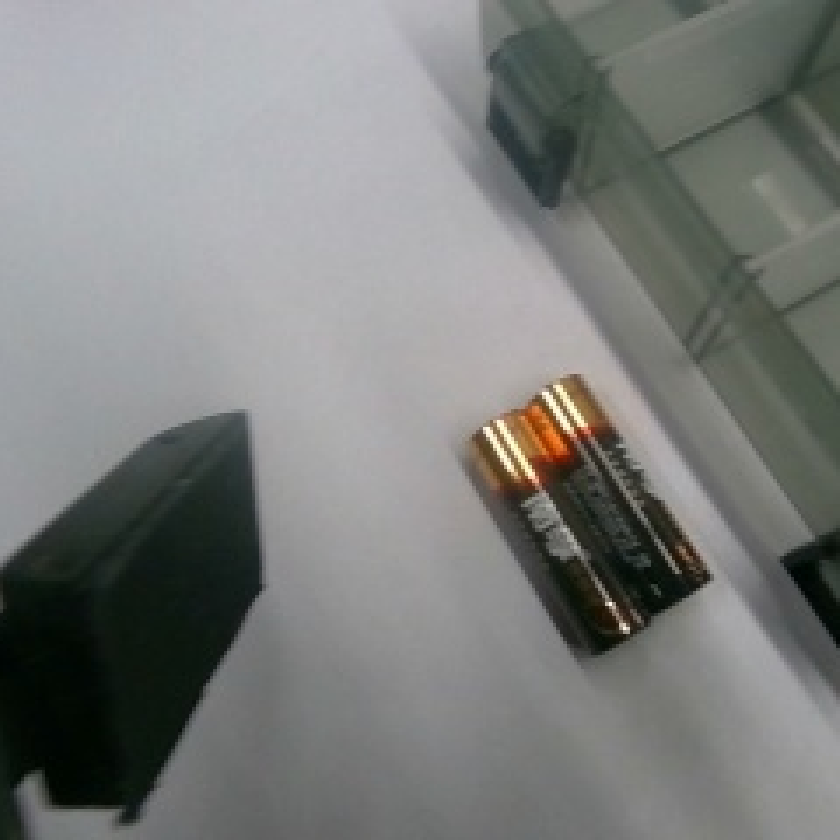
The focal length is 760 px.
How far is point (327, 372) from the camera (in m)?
0.169
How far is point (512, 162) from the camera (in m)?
0.175
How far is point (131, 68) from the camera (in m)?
0.194
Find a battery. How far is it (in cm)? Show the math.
Pixel: (516, 467)
Edge pixels: (491, 426), (618, 639)
Apparent span = sqrt((618 - 491)^2 + (639 - 426)^2) = 248 px
Physical span: about 4.8 cm
Depth = focal length * physical span / apparent span = 760 * 4.8 / 248 = 14.7 cm
